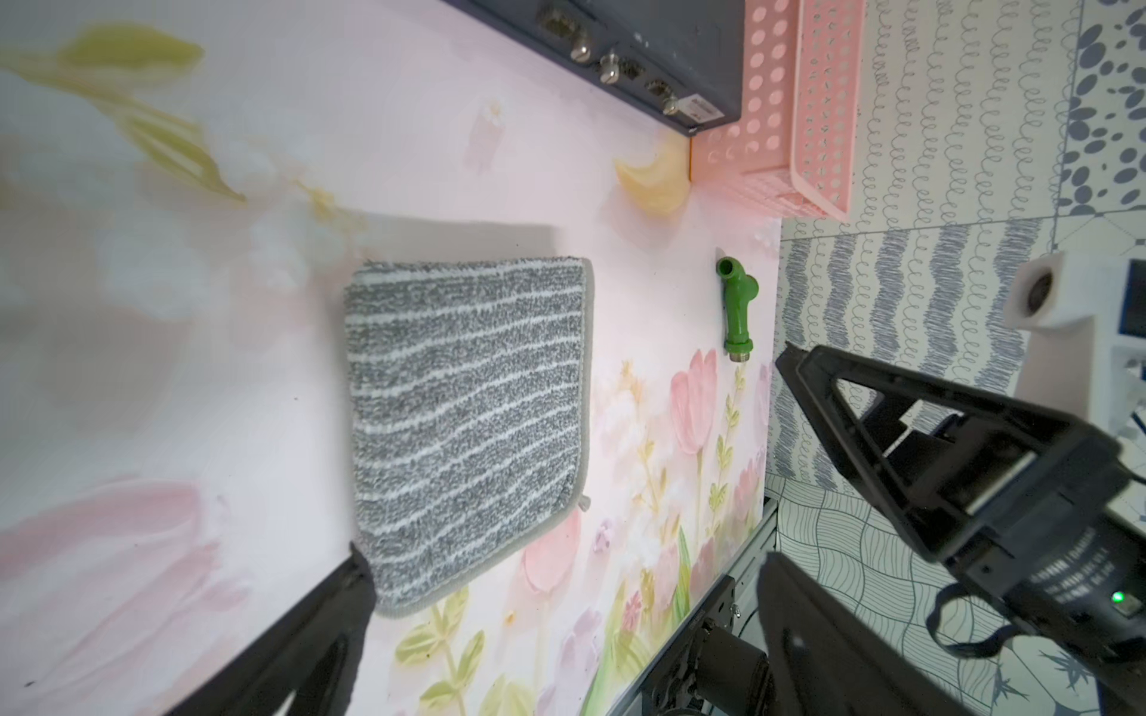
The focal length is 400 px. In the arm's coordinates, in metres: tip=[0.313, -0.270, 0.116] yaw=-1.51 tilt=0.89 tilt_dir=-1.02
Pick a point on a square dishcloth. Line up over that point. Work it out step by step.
Square dishcloth: at (467, 339)
Where the gripper would land: (400, 475)
Error right in the image: about 0.031 m
Error up in the image: about 0.047 m
Image right, in the arm's axes = (cos(yaw), sin(yaw)) = (cos(-1.51), sin(-1.51)) = (0.061, -0.998)
Image up, in the arm's axes = (-sin(yaw), cos(yaw)) = (0.998, 0.061)
Move = error right * image right + error up * image up = 0.031 * (0.061, -0.998) + 0.047 * (0.998, 0.061) = (0.049, -0.028) m
Target = tip + move = (0.313, -0.270) + (0.049, -0.028) = (0.362, -0.298) m
Length of the move = sqrt(0.049^2 + (-0.028)^2) = 0.056 m
Lined up before moving (within 0.02 m)? 0.056 >= 0.02, so no
